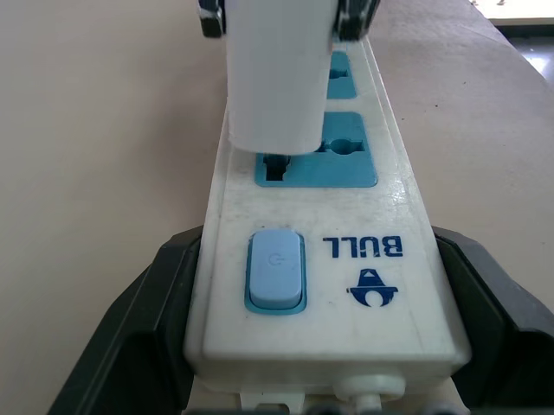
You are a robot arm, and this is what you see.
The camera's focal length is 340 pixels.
the depth at the strip at (298, 252)? (in m)
0.077 meters from the camera.

Could you tell me how far apart the spot at (308, 336) and the strip at (298, 252) really are? (in m)
It comes to 0.018 meters.

Out of the spot at (262, 97) and the spot at (369, 85), which is closer in?
The spot at (262, 97) is the nearer one.

distance from camera to the spot at (308, 336)? (in m)
I'd estimate 0.068 meters.

what is distance between the spot at (364, 367) and the spot at (262, 97)
(in m)
About 0.061 meters apart.

what is distance of the spot at (364, 367) to the camera
(in m)
Maybe 0.068 meters.

If I drew a straight line from the spot at (451, 322) to the spot at (369, 85), how long would it be? (in m)
Around 0.088 meters, point to point.

